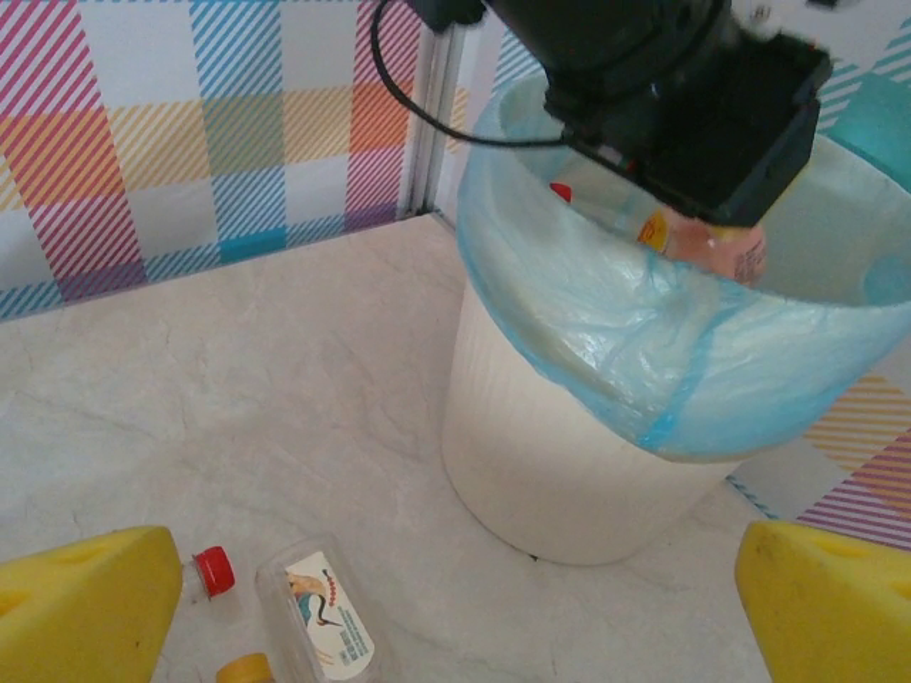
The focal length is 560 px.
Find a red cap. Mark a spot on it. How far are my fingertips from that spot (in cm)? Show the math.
Where the fingertips would meet: pixel (457, 554), depth ~ 9.3 cm
Red cap: pixel (214, 562), depth ~ 36.2 cm
Forward = object depth - fingertip depth = 36.2 - 9.3 = 26.9 cm
Right of the fingertips ~ -15.5 cm
Down from the fingertips ~ 10.8 cm
Distance = sqrt(forward**2 + right**2 + down**2) = sqrt(26.9**2 + (-15.5)**2 + 10.8**2) = 32.9 cm
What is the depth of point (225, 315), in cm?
57.8
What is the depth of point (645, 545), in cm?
47.4
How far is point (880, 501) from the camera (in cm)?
45.5
